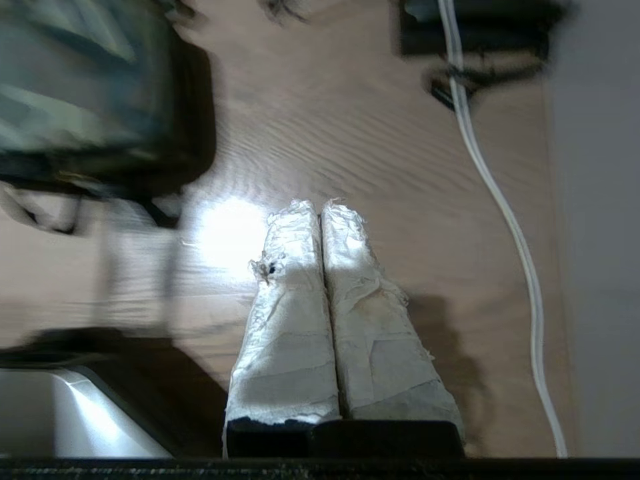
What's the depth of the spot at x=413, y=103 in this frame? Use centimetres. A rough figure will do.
66 cm
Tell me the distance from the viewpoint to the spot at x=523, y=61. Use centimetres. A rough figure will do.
66 cm
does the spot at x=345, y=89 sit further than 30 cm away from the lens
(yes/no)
yes
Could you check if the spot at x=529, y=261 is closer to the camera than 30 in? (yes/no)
yes
